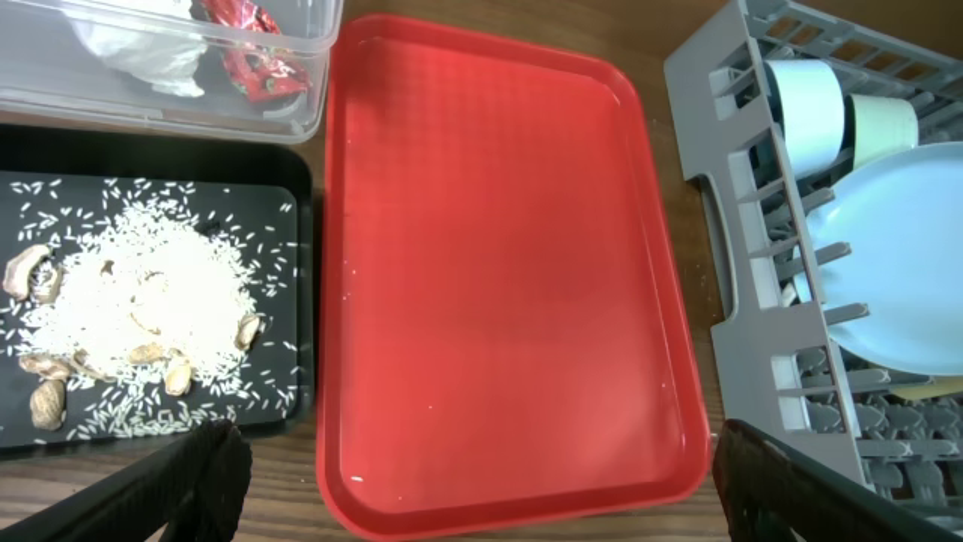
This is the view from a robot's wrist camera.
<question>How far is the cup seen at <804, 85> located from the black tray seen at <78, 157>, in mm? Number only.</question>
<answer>534</answer>
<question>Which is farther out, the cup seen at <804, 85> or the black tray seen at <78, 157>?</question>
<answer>cup</answer>
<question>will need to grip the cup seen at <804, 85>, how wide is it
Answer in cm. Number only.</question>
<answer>5.4</answer>
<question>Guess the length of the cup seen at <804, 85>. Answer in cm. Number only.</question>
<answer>9.5</answer>
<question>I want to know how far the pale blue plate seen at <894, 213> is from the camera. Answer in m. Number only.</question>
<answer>0.419</answer>
